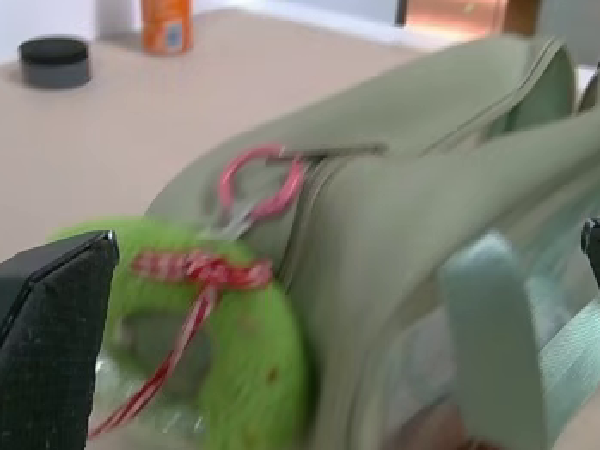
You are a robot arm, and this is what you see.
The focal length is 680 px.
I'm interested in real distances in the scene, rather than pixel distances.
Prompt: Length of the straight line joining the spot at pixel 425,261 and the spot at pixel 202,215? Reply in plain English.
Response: Looks like 56 millimeters.

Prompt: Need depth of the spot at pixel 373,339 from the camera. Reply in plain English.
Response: 153 millimeters from the camera.

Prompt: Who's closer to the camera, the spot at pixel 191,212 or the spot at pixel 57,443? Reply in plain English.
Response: The closer one is the spot at pixel 57,443.

